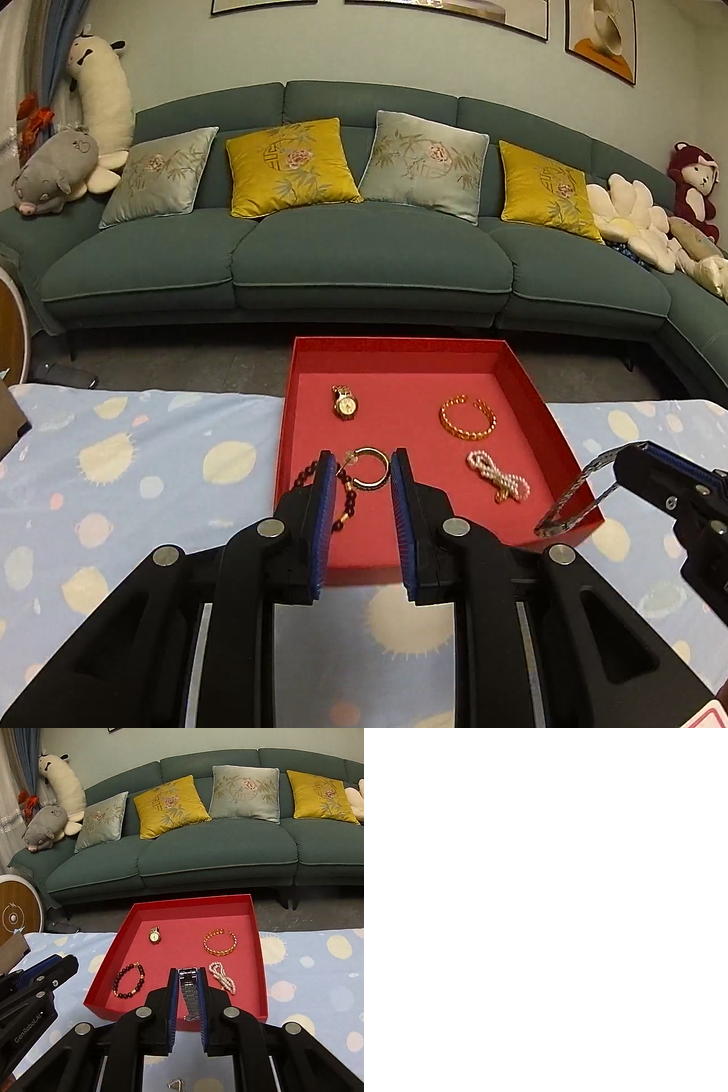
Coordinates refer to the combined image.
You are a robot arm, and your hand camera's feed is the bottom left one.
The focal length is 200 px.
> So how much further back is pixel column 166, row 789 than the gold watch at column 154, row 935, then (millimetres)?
728
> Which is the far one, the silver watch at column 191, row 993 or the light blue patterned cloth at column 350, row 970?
light blue patterned cloth
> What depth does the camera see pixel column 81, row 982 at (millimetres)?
331
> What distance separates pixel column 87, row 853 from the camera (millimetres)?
1122
